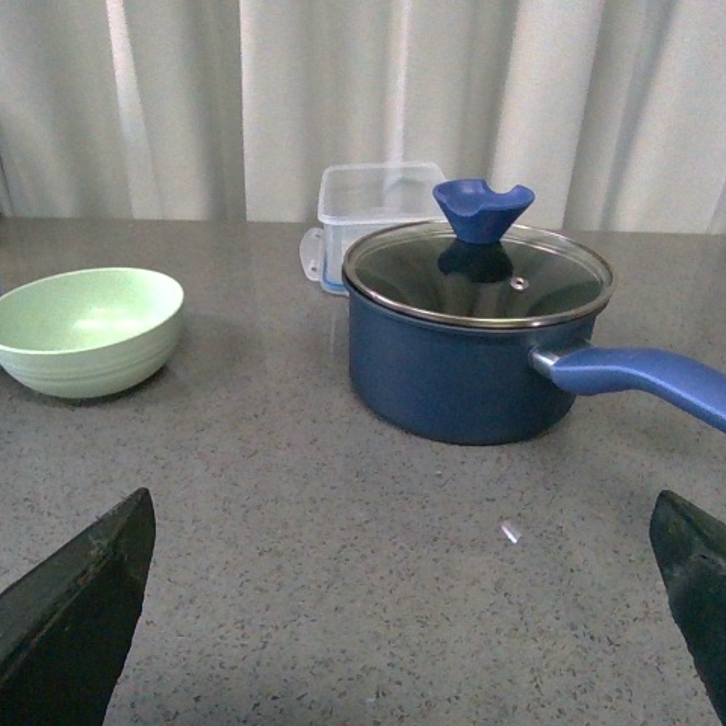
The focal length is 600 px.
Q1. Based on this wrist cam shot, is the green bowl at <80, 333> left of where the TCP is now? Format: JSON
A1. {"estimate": true}

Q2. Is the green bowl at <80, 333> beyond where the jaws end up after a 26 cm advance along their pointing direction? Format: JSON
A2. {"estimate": true}

